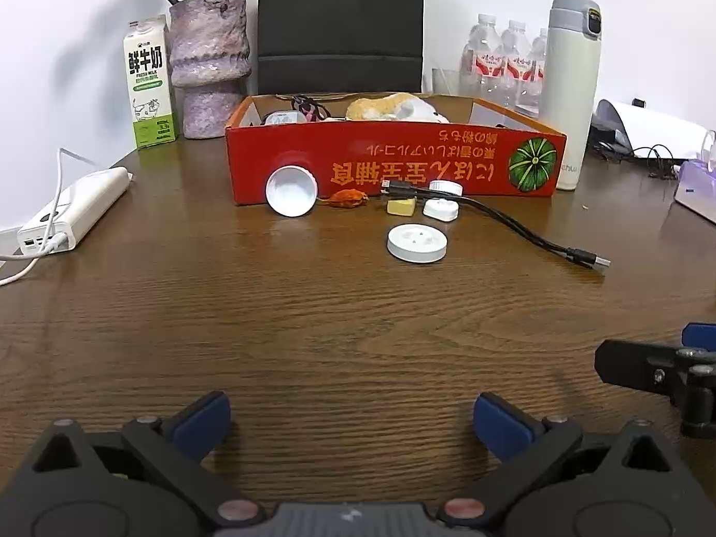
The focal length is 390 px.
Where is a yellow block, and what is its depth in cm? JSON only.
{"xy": [402, 207], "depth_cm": 30.1}
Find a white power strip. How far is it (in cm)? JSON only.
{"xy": [74, 211], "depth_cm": 26.7}
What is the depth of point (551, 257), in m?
0.26
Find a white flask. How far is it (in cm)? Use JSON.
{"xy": [569, 89], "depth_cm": 31.8}
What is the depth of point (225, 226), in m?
0.29
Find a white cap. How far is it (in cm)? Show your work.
Pixel: (290, 192)
Opposite edges: (291, 165), (291, 217)
Apparent span = 217 - 165 = 52 px
Actual span: about 4.1 cm
Depth = focal length * actual span / apparent span = 390 * 4.1 / 52 = 30.7 cm
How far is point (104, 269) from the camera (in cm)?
24.5
